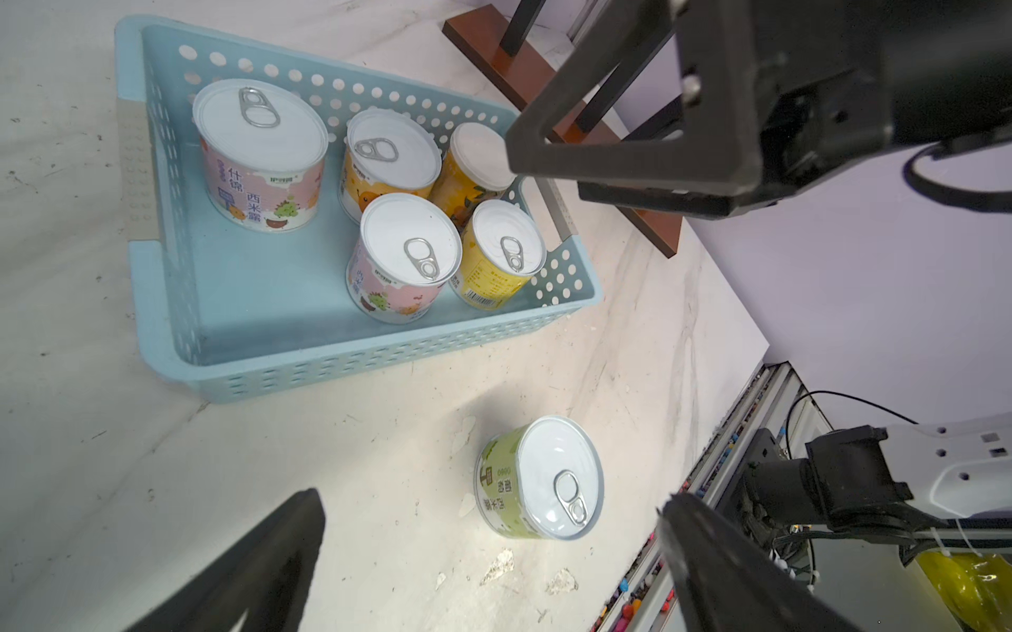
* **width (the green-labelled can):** 95 mm.
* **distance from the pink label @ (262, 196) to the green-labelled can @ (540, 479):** 256 mm.
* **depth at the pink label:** 238 mm.
